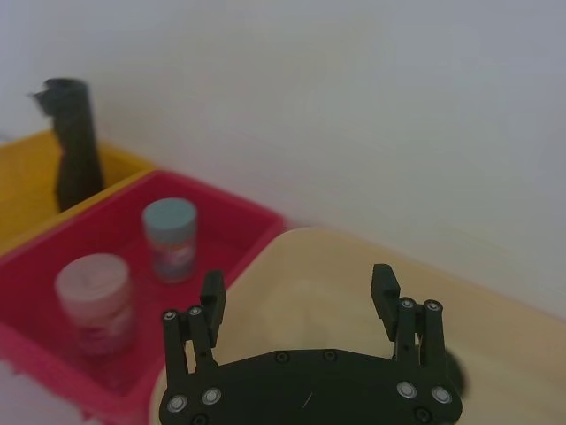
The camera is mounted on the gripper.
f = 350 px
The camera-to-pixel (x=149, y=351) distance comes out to 12.0 inches.
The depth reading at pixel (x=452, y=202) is 11.6 inches.
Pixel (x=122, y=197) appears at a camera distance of 14.7 inches.
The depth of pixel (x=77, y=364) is 11.3 inches.
